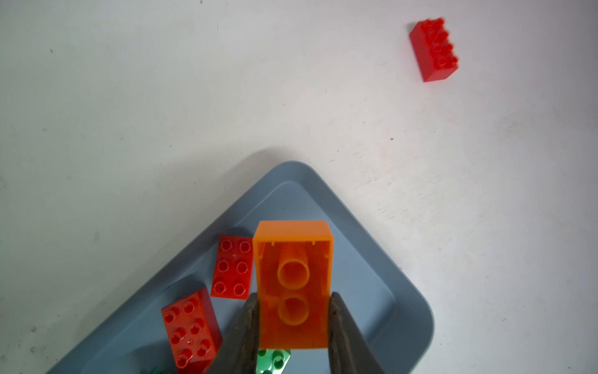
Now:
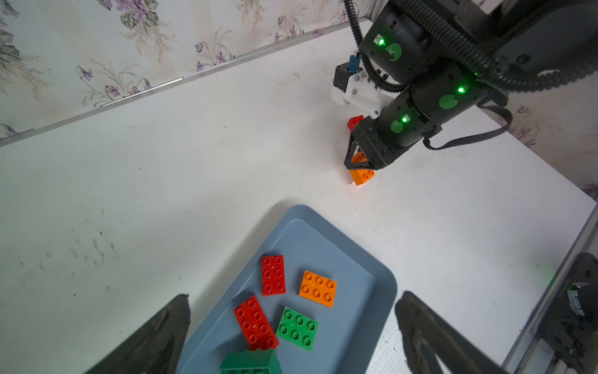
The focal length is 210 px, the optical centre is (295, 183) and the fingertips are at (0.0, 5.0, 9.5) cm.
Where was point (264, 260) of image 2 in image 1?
[222, 242]
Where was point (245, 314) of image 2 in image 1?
[177, 321]
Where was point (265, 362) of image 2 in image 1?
out of view
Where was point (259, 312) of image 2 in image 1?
[198, 322]
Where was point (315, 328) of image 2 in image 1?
[283, 363]
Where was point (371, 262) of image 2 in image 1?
[393, 274]
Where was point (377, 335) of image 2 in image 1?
out of view
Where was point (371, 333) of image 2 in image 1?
out of view
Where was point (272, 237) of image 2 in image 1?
[245, 205]
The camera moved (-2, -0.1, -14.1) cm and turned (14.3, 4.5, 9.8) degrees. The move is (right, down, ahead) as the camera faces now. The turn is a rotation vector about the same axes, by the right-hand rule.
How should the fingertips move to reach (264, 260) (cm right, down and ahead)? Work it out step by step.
In image 1: (222, 242)
Lens distortion: small
With the camera's turn undone = (222, 242) rotated by (-14.3, -4.5, -9.8) degrees = (211, 323)
Disparity in y = 323 - 260 = 63 px
Pixels from centre = 323 - 183 = 140 px
Depth = (focal length * move down - pixels from centre * move ahead) / disparity = (210 * (-0.1) - 140 * (-14.1)) / 63 = (-21 - (-1974)) / 63 = 1953 / 63 = 31.0 cm
Right of the camera ~ -4.6 cm
Down from the camera ~ 10.6 cm
Offset = (right, down, depth) - fingertips = (-4.6, 10.6, 31.0) - (0.0, 5.0, 9.5) = (-4.6, 5.6, 21.5) cm
Would closing now pinch that exact spot? no
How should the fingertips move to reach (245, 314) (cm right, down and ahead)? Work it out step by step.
In image 1: (177, 321)
Lens distortion: small
With the camera's turn undone = (177, 321) rotated by (-14.3, -4.5, -9.8) degrees = (158, 453)
Disparity in y = 453 - 314 = 139 px
Pixels from centre = 453 - 183 = 270 px
Depth = (focal length * move down - pixels from centre * move ahead) / disparity = (210 * (-0.1) - 270 * (-14.1)) / 139 = (-21 - (-3807)) / 139 = 3786 / 139 = 27.2 cm
Right of the camera ~ -6.5 cm
Down from the camera ~ 15.7 cm
Offset = (right, down, depth) - fingertips = (-6.5, 15.7, 27.2) - (0.0, 5.0, 9.5) = (-6.5, 10.7, 17.7) cm
Would closing now pinch that exact spot? no
